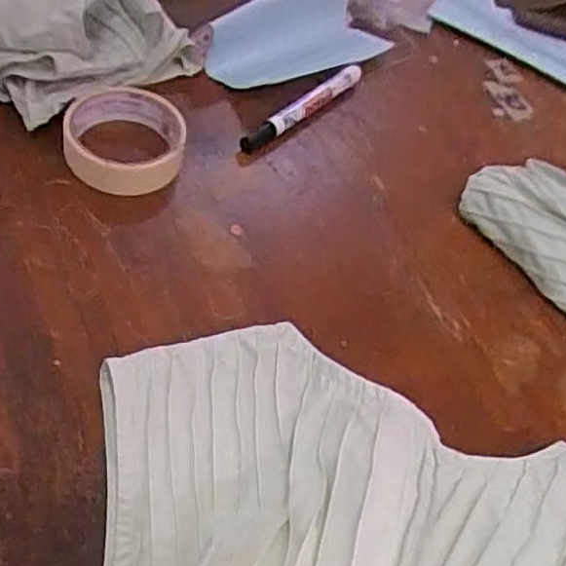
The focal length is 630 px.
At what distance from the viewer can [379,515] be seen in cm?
29.5

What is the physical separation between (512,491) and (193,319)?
0.683 feet

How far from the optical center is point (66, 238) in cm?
43.1

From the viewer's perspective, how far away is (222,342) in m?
0.387

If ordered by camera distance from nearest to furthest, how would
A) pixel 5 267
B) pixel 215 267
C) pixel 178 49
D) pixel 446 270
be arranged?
pixel 5 267
pixel 215 267
pixel 446 270
pixel 178 49

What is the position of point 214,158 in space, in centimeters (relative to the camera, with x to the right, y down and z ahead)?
(-5.8, -9.2, 51.1)

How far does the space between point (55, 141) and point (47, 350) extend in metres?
0.180

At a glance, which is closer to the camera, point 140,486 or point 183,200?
point 140,486

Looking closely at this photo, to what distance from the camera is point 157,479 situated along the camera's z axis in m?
0.326

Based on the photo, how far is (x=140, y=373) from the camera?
355 mm

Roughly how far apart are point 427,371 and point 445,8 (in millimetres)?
407

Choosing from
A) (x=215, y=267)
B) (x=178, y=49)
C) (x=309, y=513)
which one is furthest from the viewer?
(x=178, y=49)

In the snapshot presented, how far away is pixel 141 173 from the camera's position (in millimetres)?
459

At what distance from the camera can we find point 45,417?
34.0 cm

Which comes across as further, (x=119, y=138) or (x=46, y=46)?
(x=119, y=138)

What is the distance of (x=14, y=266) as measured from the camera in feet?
1.325

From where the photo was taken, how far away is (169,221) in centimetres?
46.1

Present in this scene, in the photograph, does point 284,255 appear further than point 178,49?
No

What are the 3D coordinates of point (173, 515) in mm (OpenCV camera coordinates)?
(-58, 124, 317)

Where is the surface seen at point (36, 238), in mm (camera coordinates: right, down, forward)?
(-173, -32, 425)

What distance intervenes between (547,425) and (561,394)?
0.028m

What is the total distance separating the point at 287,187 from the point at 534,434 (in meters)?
0.241

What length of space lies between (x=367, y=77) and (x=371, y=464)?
0.390 meters
